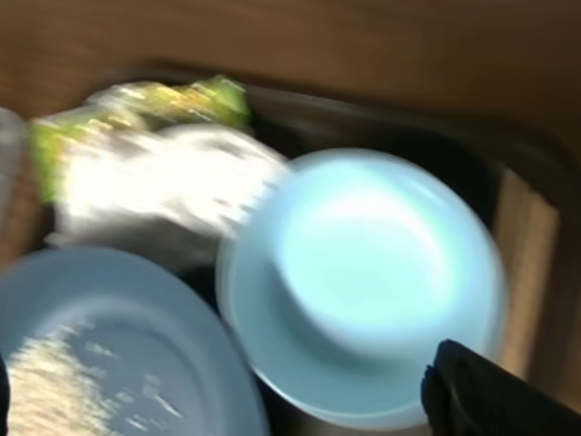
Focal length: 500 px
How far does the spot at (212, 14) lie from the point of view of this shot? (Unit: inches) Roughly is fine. 13 inches
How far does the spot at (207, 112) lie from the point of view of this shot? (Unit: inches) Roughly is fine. 11 inches
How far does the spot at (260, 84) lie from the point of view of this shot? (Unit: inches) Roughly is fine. 12 inches
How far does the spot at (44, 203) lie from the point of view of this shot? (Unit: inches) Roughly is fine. 12 inches
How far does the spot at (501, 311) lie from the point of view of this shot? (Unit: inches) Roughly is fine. 11 inches
